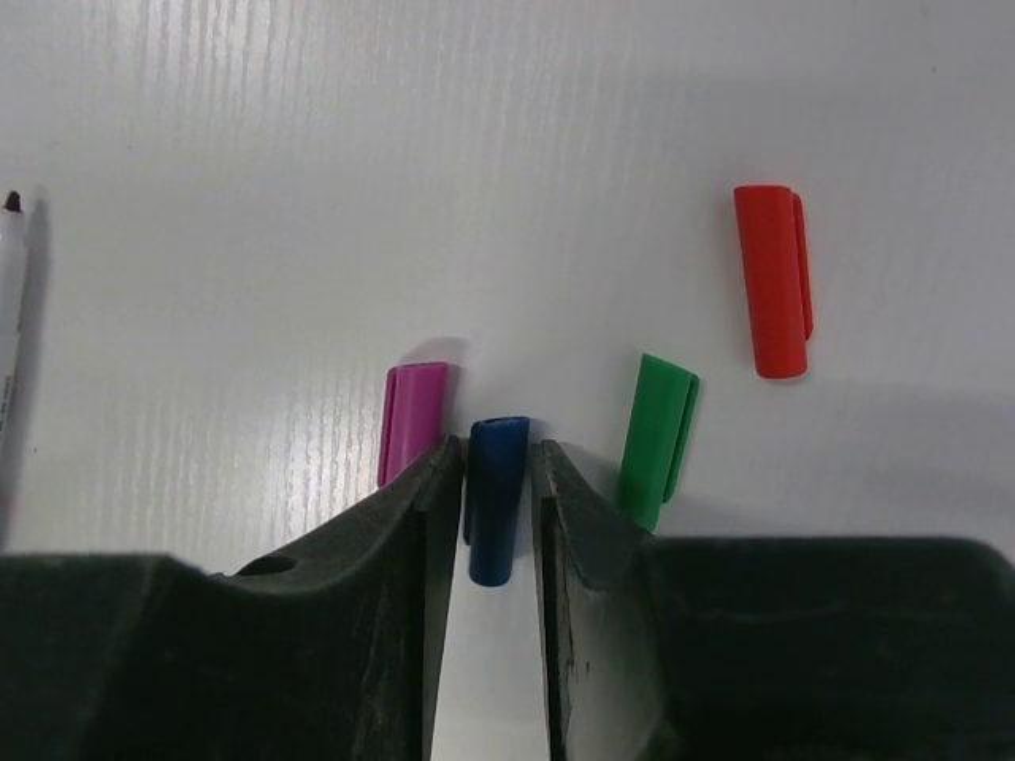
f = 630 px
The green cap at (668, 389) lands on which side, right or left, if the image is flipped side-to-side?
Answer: left
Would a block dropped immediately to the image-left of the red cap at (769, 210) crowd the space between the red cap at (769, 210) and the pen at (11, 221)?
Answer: yes
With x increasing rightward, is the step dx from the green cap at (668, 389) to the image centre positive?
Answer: no
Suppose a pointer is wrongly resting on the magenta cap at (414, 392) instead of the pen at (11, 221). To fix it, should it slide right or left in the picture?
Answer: left
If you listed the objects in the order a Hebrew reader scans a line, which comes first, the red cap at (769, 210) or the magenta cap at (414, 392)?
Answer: the red cap
